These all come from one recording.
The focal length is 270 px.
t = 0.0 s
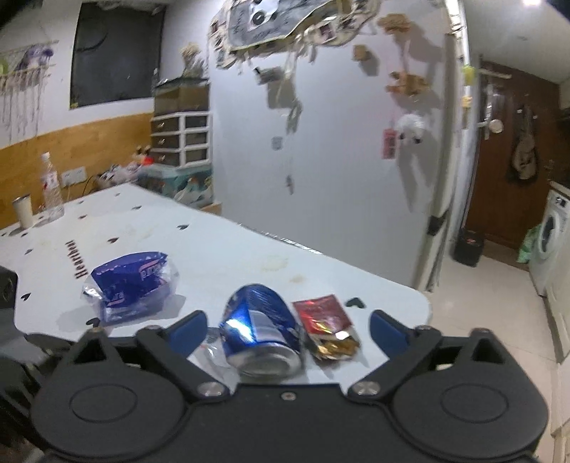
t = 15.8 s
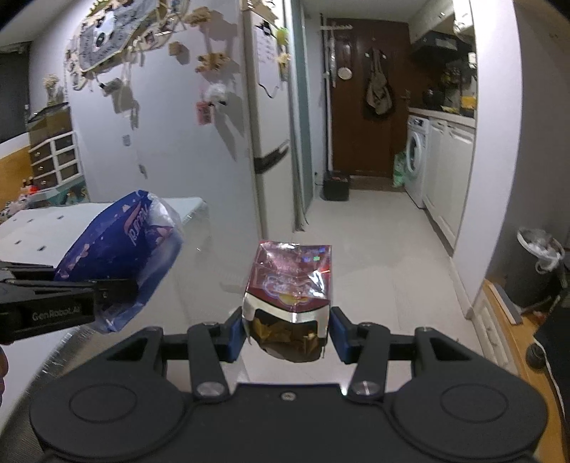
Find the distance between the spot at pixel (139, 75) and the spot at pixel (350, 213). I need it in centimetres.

About 187.3 centimeters.

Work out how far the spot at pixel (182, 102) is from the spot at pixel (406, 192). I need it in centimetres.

About 237.2 centimeters.

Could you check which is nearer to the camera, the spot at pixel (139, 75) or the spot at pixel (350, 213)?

The spot at pixel (139, 75).

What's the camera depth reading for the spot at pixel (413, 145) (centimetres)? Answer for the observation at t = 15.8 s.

About 219.5 centimeters.

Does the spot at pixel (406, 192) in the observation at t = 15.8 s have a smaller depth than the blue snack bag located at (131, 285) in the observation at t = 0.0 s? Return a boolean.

False

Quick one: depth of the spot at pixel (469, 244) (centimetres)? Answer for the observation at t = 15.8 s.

About 117.0 centimeters.

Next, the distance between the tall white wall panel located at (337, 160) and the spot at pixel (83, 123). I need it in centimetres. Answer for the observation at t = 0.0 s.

About 147.8 centimeters.

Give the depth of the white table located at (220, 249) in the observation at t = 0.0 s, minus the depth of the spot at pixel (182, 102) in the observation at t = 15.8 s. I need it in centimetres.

-44.5 centimeters.

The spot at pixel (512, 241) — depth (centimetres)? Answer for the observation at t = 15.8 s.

About 83.7 centimeters.

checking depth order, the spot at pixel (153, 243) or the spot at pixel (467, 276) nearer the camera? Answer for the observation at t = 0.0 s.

The spot at pixel (153, 243).

